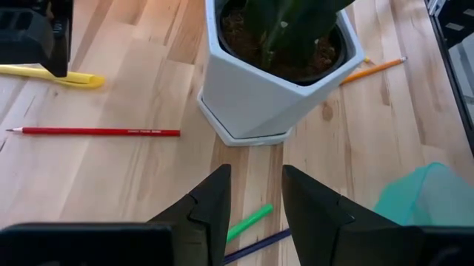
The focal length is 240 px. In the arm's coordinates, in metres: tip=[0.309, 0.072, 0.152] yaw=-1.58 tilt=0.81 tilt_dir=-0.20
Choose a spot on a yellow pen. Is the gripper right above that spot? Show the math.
Yellow pen: at (80, 78)
Where the gripper would land: (218, 217)
Offset right in the image ≈ -0.169 m
Offset up in the image ≈ 0.148 m
Image right, in the arm's axes = (cos(yaw), sin(yaw)) = (cos(-1.58), sin(-1.58)) = (-0.009, -1.000)
Image up, in the arm's axes = (-sin(yaw), cos(yaw)) = (1.000, -0.009)
Move = offset right * image right + offset up * image up = -0.169 * (-0.009, -1.000) + 0.148 * (1.000, -0.009) = (0.150, 0.168) m
Goal = tip + move = (0.309, 0.072) + (0.150, 0.168) = (0.459, 0.240) m
Distance to move = sqrt(0.150^2 + 0.168^2) = 0.225 m
Lined up (within 0.02 m)? 0.225 >= 0.02, so no
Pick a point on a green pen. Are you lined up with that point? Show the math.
Green pen: at (248, 221)
Where the gripper would land: (218, 217)
Offset right in the image ≈ 0.032 m
Offset up in the image ≈ -0.004 m
Image right, in the arm's axes = (cos(yaw), sin(yaw)) = (cos(-1.58), sin(-1.58)) = (-0.009, -1.000)
Image up, in the arm's axes = (-sin(yaw), cos(yaw)) = (1.000, -0.009)
Move = offset right * image right + offset up * image up = 0.032 * (-0.009, -1.000) + (-0.004) * (1.000, -0.009) = (-0.004, -0.032) m
Goal = tip + move = (0.309, 0.072) + (-0.004, -0.032) = (0.305, 0.040) m
Distance to move = sqrt((-0.004)^2 + (-0.032)^2) = 0.032 m
Lined up (within 0.02 m)? 0.032 >= 0.02, so no
